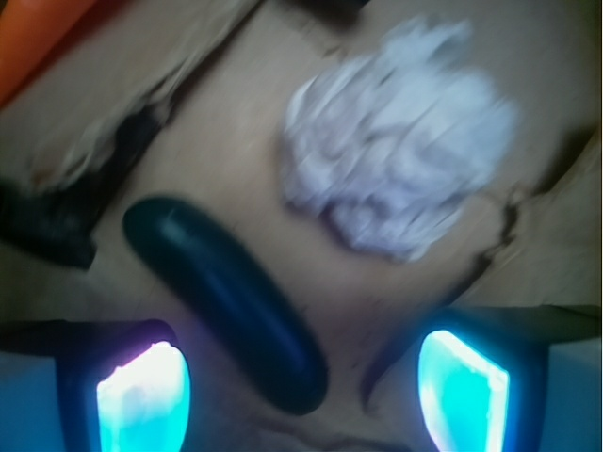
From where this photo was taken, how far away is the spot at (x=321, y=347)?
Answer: 10.3 cm.
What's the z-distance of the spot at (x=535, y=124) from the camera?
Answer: 9.5 cm.
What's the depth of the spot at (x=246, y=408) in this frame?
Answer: 10.4 cm.
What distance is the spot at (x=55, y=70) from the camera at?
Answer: 9.2 cm.
